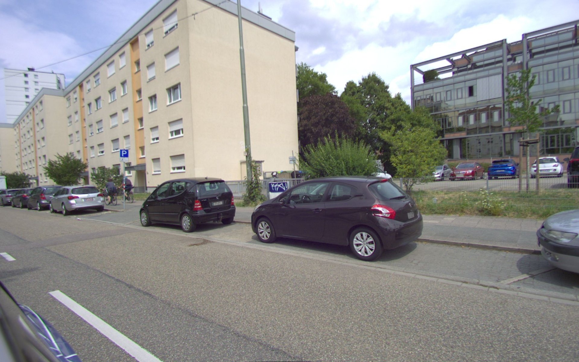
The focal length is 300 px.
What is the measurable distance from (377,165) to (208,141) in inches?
561

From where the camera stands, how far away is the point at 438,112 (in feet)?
145

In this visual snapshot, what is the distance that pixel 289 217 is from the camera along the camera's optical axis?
251 inches

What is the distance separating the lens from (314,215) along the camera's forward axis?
591cm

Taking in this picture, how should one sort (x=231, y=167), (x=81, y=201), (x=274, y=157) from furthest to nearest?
1. (x=274, y=157)
2. (x=231, y=167)
3. (x=81, y=201)

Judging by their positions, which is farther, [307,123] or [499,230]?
[307,123]

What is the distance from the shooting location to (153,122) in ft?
88.6

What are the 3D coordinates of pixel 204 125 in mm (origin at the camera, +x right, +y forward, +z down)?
(-6280, 23429, -4148)

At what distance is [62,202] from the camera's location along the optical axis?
51.6ft

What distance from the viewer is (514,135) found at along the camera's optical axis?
126 ft

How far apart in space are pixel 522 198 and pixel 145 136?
92.8 feet

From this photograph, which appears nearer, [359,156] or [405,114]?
[359,156]

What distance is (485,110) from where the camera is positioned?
40.4 metres

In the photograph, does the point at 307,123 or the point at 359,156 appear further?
the point at 307,123

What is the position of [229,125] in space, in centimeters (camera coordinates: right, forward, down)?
(-467, 2520, -448)

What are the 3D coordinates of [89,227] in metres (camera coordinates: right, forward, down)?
(-6.63, 10.18, 1.58)

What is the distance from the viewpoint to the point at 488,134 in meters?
40.3

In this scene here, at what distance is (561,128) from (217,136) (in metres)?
39.6

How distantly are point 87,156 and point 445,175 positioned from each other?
152 feet

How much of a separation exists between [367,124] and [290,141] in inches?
658

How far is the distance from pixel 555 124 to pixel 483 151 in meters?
7.70

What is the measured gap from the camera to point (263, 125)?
2806 cm

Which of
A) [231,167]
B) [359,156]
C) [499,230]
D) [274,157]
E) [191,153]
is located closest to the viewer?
[499,230]
